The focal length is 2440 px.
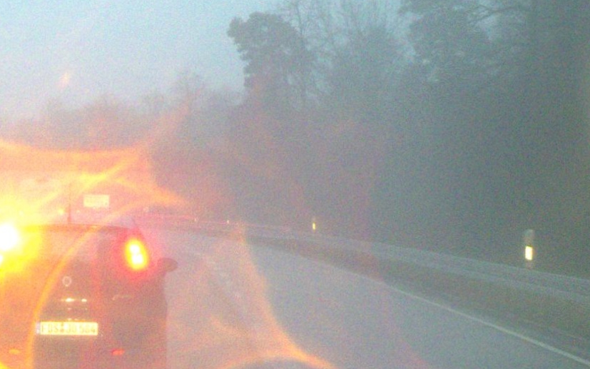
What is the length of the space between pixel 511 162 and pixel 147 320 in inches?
987

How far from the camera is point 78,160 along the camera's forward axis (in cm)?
1908

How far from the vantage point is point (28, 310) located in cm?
1893

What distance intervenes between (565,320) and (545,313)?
1.24 ft

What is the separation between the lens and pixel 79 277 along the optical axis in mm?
19021

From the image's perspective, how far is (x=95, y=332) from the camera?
19.0 metres

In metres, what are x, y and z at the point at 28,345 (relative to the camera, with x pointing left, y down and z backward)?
(2.07, 1.24, -18.96)

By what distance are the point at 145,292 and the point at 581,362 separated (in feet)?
82.9

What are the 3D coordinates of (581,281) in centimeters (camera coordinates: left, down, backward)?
(-506, 170, -4351)

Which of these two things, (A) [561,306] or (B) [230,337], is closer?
(B) [230,337]

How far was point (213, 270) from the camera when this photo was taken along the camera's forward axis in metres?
19.1

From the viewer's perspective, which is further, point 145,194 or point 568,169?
point 568,169

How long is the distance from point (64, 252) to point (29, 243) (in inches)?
11.1

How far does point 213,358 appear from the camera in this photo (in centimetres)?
1915

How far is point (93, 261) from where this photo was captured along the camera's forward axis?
19.1 meters

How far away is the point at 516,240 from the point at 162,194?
25079 millimetres

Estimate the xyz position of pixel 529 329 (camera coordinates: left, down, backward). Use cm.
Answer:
(-415, 255, -4363)

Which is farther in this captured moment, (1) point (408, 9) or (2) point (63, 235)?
(1) point (408, 9)

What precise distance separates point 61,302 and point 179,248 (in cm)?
103

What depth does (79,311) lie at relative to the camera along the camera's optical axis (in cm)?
1898

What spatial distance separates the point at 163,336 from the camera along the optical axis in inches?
751
